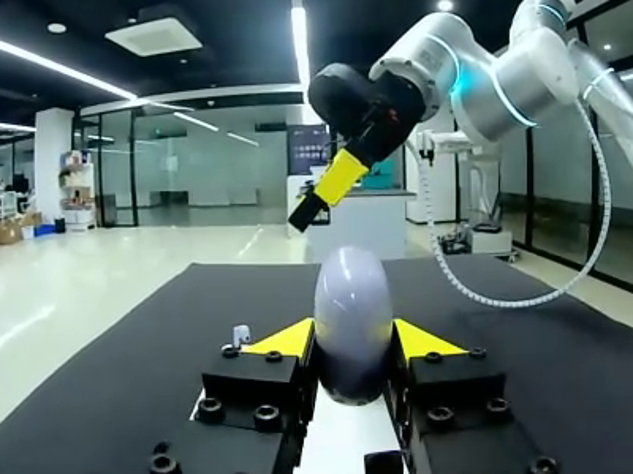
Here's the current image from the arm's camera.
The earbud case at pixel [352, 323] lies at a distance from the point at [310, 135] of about 4.12 metres.
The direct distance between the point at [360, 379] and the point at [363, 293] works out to 0.03 metres.
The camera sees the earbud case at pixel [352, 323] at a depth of 0.09 metres.
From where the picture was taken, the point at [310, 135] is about 4.00 metres away.
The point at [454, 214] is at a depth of 4.60 metres.
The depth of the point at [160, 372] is 0.30 metres.
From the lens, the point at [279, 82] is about 4.78 metres away.
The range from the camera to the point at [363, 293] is 0.09 metres.
